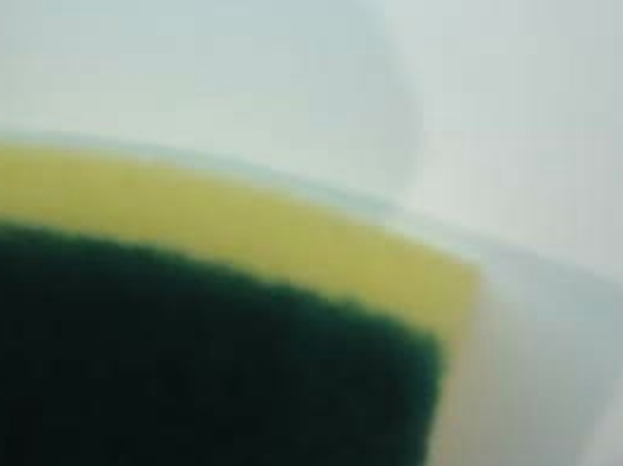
> how far away is the spot at x=179, y=343 from the camera in this shot
In inches, please.
3.6 inches.
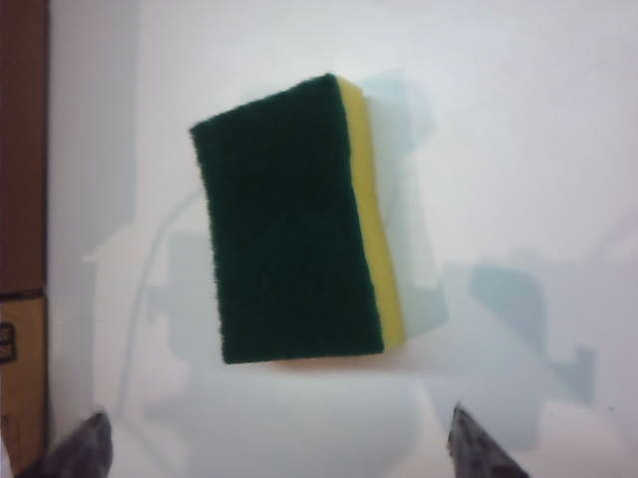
> how far away is the spot at x=8, y=184 from the camera in this shot
In inches, please.
10.4 inches.
